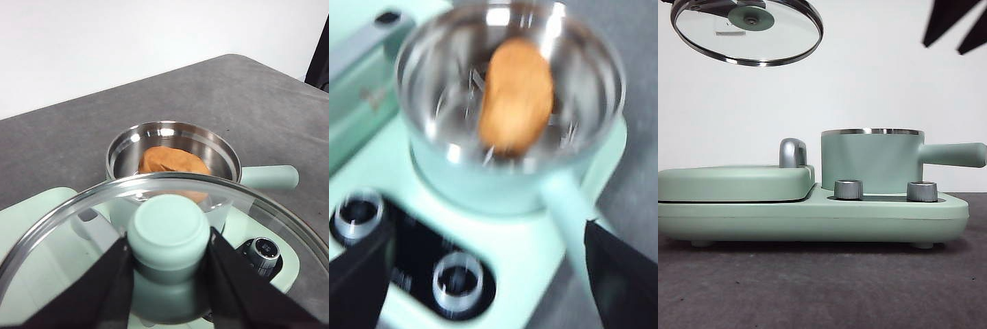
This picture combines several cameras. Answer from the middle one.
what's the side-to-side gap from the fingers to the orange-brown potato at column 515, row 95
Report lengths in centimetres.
1.7cm right

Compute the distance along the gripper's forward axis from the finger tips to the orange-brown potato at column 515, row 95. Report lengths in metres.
approximately 0.153m

